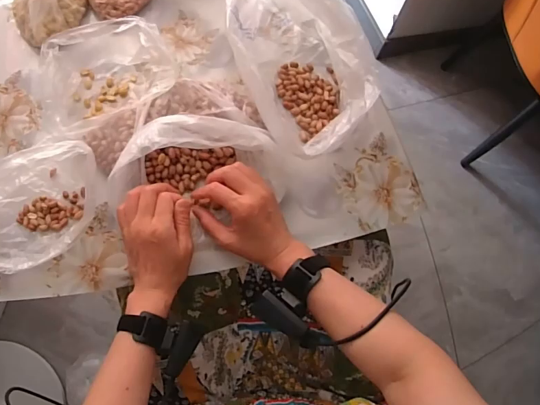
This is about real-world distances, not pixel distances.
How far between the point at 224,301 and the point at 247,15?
1.348 feet

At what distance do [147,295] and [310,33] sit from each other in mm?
448

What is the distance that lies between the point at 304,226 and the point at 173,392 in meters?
0.279

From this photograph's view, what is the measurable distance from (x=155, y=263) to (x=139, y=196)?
79mm

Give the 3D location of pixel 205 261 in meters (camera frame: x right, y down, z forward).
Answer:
(-0.075, 0.070, 0.498)

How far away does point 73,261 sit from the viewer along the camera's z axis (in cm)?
47.5

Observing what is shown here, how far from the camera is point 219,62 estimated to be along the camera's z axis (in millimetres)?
593

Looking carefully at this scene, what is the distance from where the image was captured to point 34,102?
52.7 centimetres

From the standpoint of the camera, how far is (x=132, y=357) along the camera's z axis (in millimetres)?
407

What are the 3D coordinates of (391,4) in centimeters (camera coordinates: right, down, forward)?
(44.6, -63.7, 128.2)

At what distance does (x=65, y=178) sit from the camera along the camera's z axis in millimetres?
497

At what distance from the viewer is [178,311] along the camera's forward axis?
1.751ft

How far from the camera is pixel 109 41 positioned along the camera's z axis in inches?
22.41

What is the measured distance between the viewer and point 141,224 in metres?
0.445

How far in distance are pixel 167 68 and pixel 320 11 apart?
23.2 centimetres

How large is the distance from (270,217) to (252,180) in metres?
0.047

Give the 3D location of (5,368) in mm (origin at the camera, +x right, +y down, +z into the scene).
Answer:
(-606, 440, 831)

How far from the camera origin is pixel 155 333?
0.436 m
